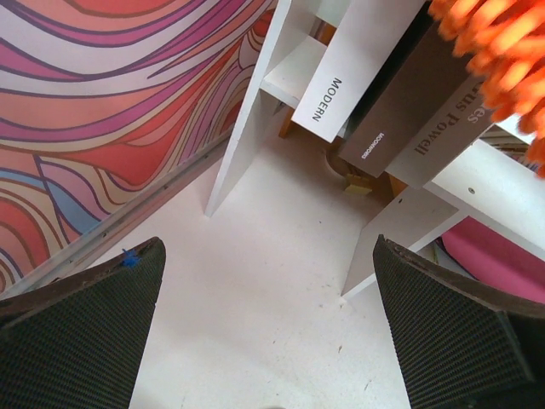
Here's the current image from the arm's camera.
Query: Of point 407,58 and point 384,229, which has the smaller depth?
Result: point 407,58
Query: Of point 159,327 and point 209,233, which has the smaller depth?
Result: point 159,327
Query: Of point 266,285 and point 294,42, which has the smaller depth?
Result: point 294,42
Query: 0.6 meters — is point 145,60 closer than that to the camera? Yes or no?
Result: yes
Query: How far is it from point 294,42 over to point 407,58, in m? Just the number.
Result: 0.162
